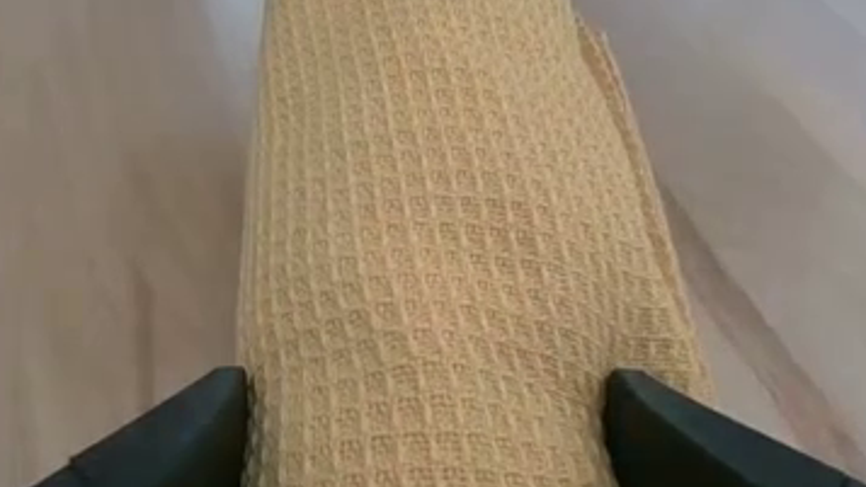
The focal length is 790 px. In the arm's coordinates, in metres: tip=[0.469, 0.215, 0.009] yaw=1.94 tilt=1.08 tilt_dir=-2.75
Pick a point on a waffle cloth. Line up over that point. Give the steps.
Waffle cloth: at (459, 274)
Going straight down, the gripper lands at: (431, 396)
Gap right in the picture ~ 0.003 m
Gap up in the picture ~ 0.012 m
Picture right, in the arm's axes = (cos(yaw), sin(yaw)) = (cos(1.94), sin(1.94)) = (-0.361, 0.933)
Picture up, in the arm's axes = (-sin(yaw), cos(yaw)) = (-0.933, -0.361)
Move = gap right * picture right + gap up * picture up = 0.003 * (-0.361, 0.933) + 0.012 * (-0.933, -0.361) = (-0.012, -0.002) m
Goal = tip + move = (0.469, 0.215) + (-0.012, -0.002) = (0.457, 0.213) m
Distance to move = sqrt((-0.012)**2 + (-0.002)**2) = 0.012 m
Lined up before the move (within 0.02 m)? 0.012 < 0.02, so yes
